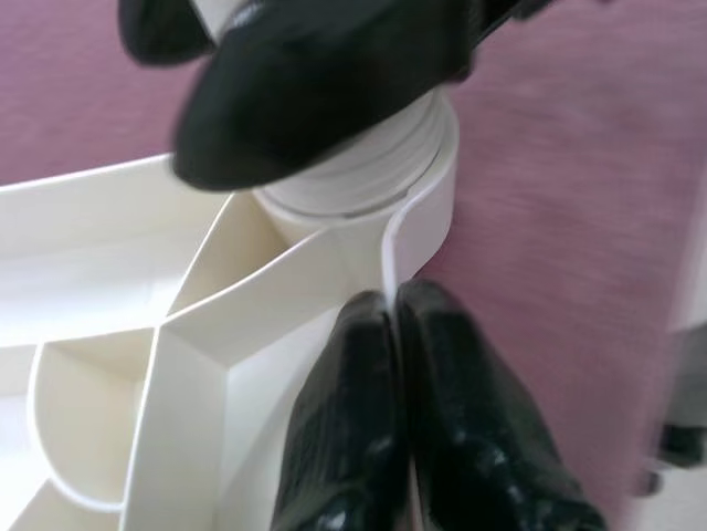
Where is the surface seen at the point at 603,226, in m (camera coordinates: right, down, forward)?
(0.083, -0.011, 0.154)

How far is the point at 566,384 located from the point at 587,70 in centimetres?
13.8

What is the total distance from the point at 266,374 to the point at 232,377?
13 millimetres

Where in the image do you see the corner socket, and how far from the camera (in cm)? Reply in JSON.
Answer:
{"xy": [365, 183], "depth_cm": 11.4}

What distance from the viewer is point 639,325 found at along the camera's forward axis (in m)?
0.13

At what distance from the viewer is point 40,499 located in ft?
0.39

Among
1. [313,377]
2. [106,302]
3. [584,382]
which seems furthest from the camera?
[106,302]

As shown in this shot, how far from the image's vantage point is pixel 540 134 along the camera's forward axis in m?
0.18

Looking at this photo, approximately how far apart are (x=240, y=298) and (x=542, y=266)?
98 millimetres

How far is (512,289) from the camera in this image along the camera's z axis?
147 mm

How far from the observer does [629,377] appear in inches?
5.00

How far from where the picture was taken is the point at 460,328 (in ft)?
0.23

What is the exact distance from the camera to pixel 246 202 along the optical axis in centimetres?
14.7

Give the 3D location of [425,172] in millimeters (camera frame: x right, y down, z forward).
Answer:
(18, -23, 120)

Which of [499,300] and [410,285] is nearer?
[410,285]

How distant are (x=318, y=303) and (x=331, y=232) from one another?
3.1 cm

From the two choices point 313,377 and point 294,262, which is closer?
point 313,377

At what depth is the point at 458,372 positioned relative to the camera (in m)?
0.06
